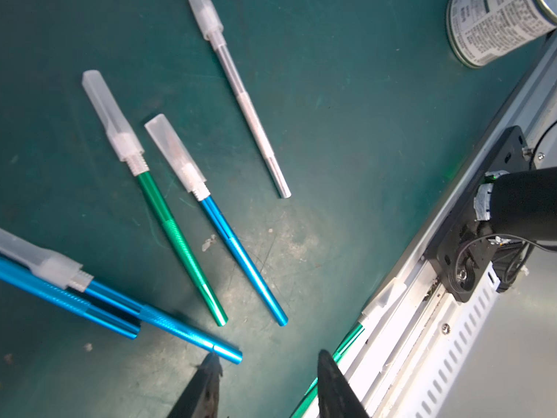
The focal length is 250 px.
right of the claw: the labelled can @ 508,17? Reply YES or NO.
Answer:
YES
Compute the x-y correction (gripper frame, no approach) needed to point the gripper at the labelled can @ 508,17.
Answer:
It's 0.198 m right and 0.129 m up in the gripper's frame.
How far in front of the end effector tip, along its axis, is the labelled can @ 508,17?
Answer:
Looks like 0.187 m.
